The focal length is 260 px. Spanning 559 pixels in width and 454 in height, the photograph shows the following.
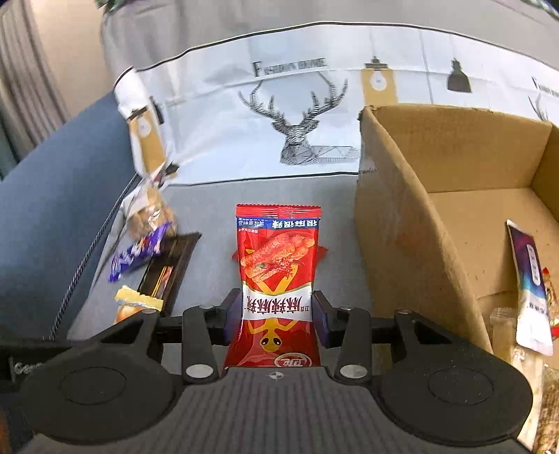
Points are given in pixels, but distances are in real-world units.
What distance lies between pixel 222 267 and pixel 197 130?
27.1cm

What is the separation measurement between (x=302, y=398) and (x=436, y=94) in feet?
1.62

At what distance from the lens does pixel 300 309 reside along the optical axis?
0.397ft

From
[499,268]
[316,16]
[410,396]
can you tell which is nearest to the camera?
[410,396]

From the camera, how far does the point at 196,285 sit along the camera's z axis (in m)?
0.24

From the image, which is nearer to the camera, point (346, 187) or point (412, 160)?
point (412, 160)

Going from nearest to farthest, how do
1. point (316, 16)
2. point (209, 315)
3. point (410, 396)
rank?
point (410, 396), point (209, 315), point (316, 16)

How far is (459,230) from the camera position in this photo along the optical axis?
211mm

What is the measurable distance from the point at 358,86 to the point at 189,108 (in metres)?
0.29

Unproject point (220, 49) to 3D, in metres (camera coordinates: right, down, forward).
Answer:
(-0.102, -0.317, 0.353)

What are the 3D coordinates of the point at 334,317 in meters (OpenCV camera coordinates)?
(0.021, 0.032, 0.095)

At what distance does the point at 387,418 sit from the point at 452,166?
0.26 m

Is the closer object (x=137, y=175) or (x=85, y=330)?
(x=85, y=330)

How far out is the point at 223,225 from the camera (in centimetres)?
28.9

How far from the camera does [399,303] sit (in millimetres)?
136

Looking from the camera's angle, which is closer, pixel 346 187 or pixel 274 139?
pixel 346 187

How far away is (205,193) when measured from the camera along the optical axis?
13.07 inches

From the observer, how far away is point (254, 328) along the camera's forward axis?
0.389 ft

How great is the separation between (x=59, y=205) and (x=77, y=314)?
0.434 ft

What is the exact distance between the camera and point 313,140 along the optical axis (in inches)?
15.24

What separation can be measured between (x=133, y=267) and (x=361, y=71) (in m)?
0.45

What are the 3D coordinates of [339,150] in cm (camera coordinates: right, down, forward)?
(8.7, -12.5, 36.3)

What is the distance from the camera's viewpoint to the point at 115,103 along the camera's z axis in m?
0.34
